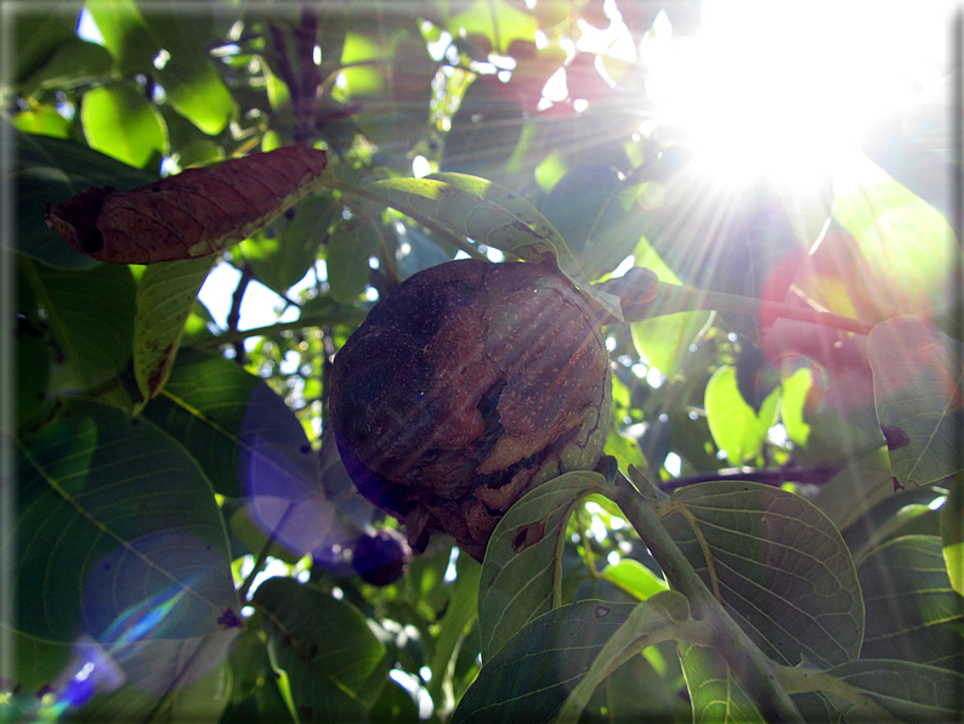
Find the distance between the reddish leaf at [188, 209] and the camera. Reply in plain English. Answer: Around 13.1 centimeters.
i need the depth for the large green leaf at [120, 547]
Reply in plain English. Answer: Around 14.0 centimeters.
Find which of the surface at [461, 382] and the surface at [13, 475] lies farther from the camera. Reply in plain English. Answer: The surface at [13, 475] is farther.
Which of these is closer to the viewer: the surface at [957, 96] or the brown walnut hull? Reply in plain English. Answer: The brown walnut hull, I think.
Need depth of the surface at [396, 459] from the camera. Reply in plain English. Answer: The depth is 13.0 centimeters.
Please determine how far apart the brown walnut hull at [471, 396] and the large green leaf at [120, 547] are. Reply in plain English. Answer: Best guess: 7.5 centimeters.
